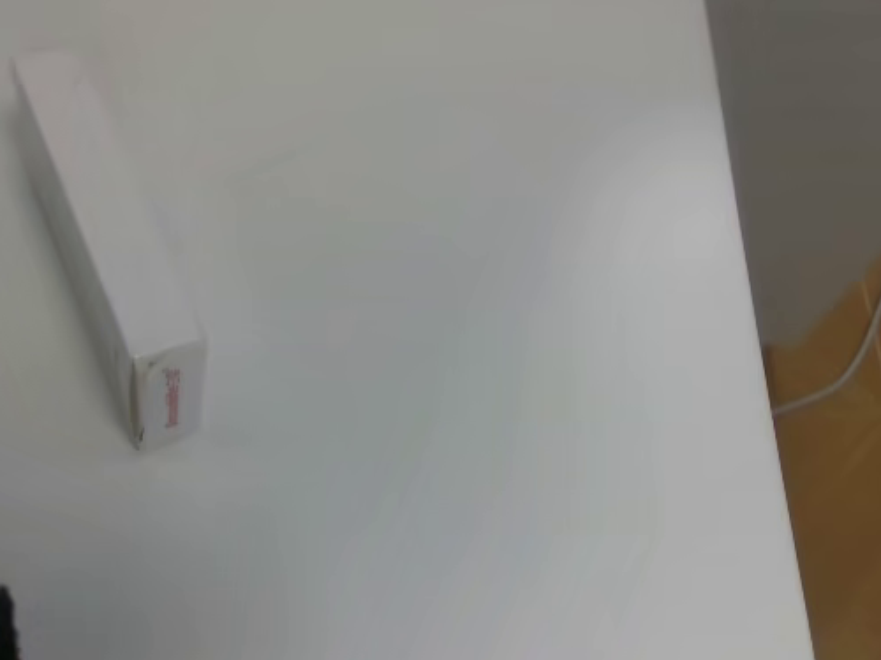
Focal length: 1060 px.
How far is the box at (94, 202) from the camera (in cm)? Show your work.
Actual size ≈ 16.3 cm
Edges: (34, 52), (186, 431)
Size in pixels = √((186 - 34)² + (431 - 52)²) = 408 px
Depth = focal length · actual size / size in pixels = 1060 · 16.3 / 408 = 42.3 cm
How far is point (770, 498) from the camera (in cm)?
47.3
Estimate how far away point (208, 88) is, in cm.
53.1
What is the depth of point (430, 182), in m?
0.524
